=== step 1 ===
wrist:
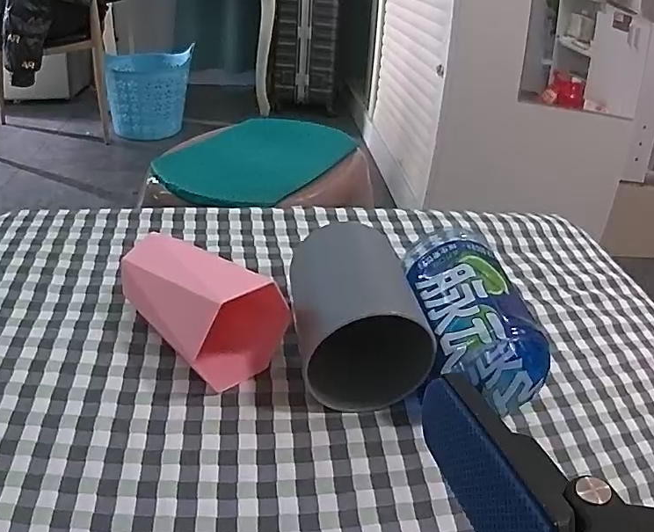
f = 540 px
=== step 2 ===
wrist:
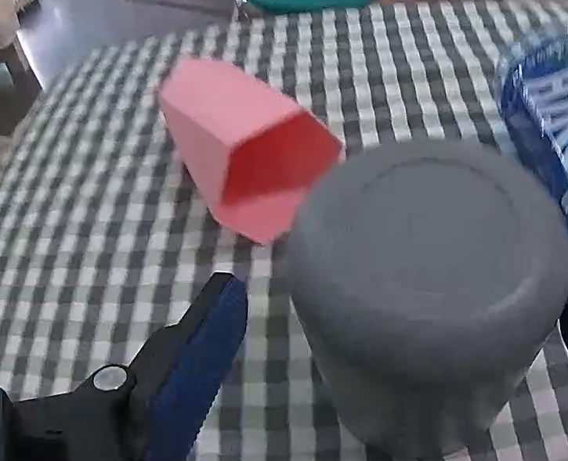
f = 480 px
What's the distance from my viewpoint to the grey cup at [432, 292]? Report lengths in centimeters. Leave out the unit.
9.3

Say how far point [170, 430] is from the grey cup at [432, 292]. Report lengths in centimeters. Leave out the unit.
5.7

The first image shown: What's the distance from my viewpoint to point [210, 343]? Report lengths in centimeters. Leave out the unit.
30.2

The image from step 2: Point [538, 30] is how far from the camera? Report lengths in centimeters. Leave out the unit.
30.4

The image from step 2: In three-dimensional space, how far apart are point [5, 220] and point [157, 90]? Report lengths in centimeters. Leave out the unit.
14.3

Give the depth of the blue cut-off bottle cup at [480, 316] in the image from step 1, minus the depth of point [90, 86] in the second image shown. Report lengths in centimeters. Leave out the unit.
-6.6

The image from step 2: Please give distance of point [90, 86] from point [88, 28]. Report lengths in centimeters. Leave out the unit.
154.0

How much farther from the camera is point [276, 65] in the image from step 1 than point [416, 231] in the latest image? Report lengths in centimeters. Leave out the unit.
217.7

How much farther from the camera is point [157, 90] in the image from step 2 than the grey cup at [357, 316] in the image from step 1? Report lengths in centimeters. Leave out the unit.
6.2

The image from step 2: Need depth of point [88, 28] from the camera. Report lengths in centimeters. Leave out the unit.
162.3

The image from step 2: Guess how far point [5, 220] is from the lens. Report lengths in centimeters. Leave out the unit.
27.6

